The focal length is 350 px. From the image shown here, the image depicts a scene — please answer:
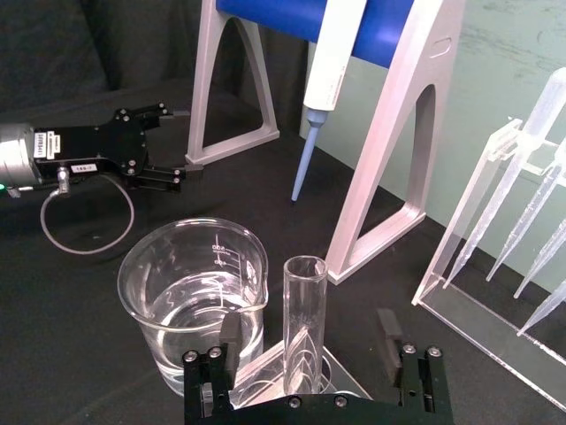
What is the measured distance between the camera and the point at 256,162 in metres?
0.549

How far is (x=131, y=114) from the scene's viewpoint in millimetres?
369

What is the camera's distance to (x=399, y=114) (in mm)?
270

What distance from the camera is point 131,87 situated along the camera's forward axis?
76.1 cm

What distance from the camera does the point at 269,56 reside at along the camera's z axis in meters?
0.883

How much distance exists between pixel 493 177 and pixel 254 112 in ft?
1.648

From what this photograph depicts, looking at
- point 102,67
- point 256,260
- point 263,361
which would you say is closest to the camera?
point 263,361

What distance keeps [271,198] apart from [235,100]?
0.319 meters

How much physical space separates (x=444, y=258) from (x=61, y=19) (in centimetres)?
72.8

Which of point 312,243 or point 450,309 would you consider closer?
point 450,309

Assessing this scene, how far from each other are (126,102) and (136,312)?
0.609 meters

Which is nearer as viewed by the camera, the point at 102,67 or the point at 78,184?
the point at 78,184

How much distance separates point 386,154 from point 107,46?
664 mm

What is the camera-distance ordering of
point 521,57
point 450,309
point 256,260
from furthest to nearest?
point 521,57, point 450,309, point 256,260

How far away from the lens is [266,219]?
45.3 centimetres

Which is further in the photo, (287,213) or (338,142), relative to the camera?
(338,142)

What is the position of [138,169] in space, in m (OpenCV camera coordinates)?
(-0.140, -0.042, 0.338)

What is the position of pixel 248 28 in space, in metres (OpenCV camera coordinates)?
(-0.046, -0.245, 0.460)

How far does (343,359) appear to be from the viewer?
30.6cm

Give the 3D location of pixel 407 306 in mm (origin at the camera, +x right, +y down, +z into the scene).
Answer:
(125, 93, 346)

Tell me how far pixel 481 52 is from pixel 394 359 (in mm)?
647

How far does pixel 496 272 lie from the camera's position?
14.67 inches

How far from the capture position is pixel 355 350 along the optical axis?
1.027 ft
